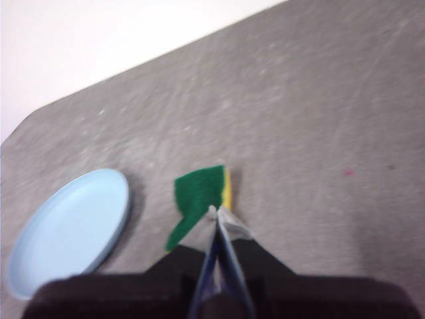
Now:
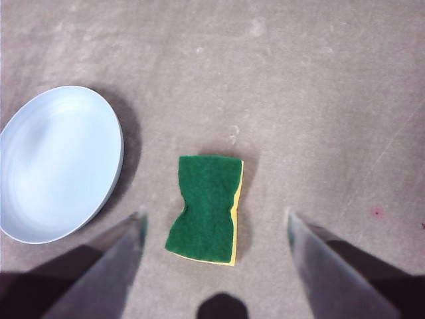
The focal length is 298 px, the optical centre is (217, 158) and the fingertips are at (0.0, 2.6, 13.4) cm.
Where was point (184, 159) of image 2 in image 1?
[178, 179]
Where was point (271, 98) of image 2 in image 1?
[243, 134]
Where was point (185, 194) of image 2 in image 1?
[180, 200]
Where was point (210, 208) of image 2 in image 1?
[202, 203]
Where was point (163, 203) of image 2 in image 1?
[164, 232]
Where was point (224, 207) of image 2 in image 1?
[214, 201]
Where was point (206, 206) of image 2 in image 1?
[197, 202]
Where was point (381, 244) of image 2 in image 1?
[360, 193]
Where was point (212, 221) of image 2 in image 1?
[204, 213]
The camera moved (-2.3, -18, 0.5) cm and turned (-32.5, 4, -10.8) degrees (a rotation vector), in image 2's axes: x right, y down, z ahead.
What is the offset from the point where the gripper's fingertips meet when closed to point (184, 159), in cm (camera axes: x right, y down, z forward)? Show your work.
In image 1: (178, 179)
Lens distortion: small
With the camera's turn undone = (178, 179) rotated by (32.5, -4, 10.8) degrees = (163, -15)
Shift in y = -15 - 159 = -174 px
Pixels from centre = -15 - 158 = -173 px
Depth = (focal length * move down - pixels from centre * move ahead) / shift = (298 * (-18) - (-173) * 0.5) / (-174) = (-5364 - (-86.5)) / (-174) = -5277.5 / (-174) = 30.3 cm
Right of the camera = (x - centre x) * depth / focal length = (184 - 217) * 30.3 / 298 = -3.4 cm
Down from the camera = (y - centre y) * depth / focal length = (159 - 158) * 30.3 / 298 = 0.1 cm
From the fingertips = (right, down, depth) - fingertips = (-3.4, 0.1, 30.3) - (0.0, 2.6, 13.4) = (-3.4, -2.5, 16.9) cm
Between the fingers? no
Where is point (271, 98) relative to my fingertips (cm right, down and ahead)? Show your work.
In image 1: (243, 134)
Lens distortion: small
With the camera's turn undone = (243, 134) rotated by (32.5, -4, 10.8) degrees = (249, -60)
Shift in y = -60 - 98 = -158 px
Pixels from centre = -60 - 158 = -218 px
Depth = (focal length * move down - pixels from centre * move ahead) / shift = (298 * (-18) - (-218) * 0.5) / (-158) = (-5364 - (-109)) / (-158) = -5255 / (-158) = 33.3 cm
Right of the camera = (x - centre x) * depth / focal length = (271 - 217) * 33.3 / 298 = 6.0 cm
Down from the camera = (y - centre y) * depth / focal length = (98 - 158) * 33.3 / 298 = -6.7 cm
From the fingertips = (right, down, depth) - fingertips = (6.0, -6.7, 33.3) - (0.0, 2.6, 13.4) = (6.0, -9.3, 19.9) cm
Between the fingers? no
